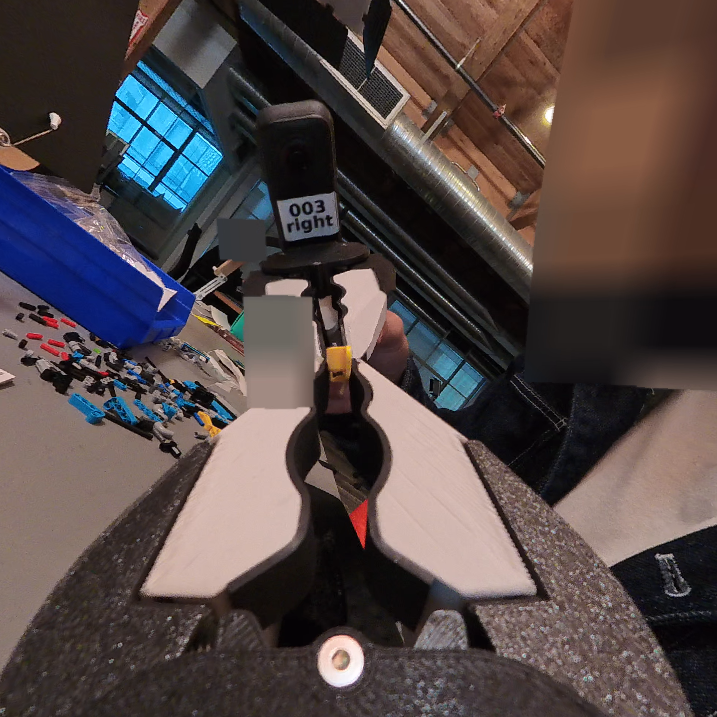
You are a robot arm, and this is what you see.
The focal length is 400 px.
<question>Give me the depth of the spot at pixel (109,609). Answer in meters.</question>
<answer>0.056 meters</answer>
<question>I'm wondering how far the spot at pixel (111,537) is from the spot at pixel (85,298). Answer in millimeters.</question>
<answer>536 millimeters</answer>
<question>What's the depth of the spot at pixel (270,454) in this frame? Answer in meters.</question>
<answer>0.088 meters</answer>
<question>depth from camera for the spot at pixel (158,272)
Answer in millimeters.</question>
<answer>690 millimeters</answer>
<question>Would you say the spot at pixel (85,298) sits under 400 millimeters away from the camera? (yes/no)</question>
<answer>No</answer>
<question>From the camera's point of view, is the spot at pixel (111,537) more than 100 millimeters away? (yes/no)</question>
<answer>No</answer>
